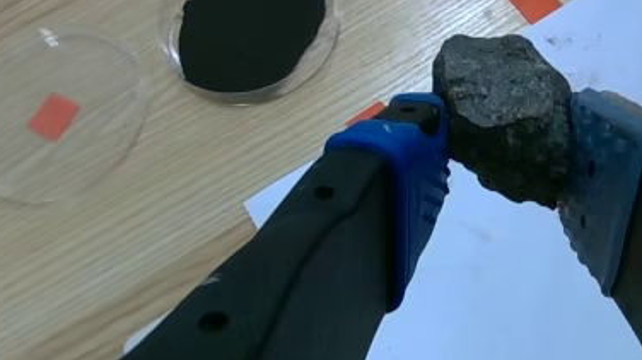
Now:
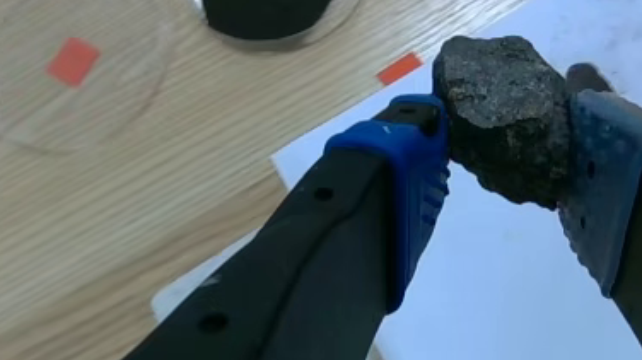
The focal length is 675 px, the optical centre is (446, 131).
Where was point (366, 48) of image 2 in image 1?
[335, 98]
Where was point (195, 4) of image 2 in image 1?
[173, 60]
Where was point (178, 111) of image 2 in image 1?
[154, 162]
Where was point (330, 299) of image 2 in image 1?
on the gripper
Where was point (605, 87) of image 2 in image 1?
hidden
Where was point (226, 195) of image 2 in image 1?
[199, 241]
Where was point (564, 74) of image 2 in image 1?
hidden
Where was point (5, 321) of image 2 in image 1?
out of view
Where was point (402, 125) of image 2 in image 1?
on the gripper
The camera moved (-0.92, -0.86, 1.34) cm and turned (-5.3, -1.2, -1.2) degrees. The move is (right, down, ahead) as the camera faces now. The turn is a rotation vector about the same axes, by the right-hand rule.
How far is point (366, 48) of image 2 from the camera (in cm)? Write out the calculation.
Match in image 1: (335, 98)
Lens distortion: small
Without the rotation = (335, 98) rotated by (5.3, 1.2, 1.2) degrees = (350, 33)
Parallax in x = 350 - 366 = -16 px
Pixels from centre = 350 - 446 = -96 px
Depth = (focal length * move right - pixels from centre * move ahead) / parallax = (675 * (-0.92) - (-96) * 1.34) / (-16) = (-621 - (-128.64)) / (-16) = -492.36 / (-16) = 30.8 cm
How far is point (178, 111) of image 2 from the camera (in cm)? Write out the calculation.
Match in image 1: (154, 162)
Lens distortion: small
Without the rotation = (154, 162) rotated by (5.3, 1.2, 1.2) degrees = (171, 94)
Parallax in y = 94 - 111 = -17 px
Pixels from centre = 94 - 131 = -37 px
Depth = (focal length * move down - pixels from centre * move ahead) / parallax = (675 * (-0.86) - (-37) * 1.34) / (-17) = (-580.5 - (-49.58)) / (-17) = -530.92 / (-17) = 31.2 cm
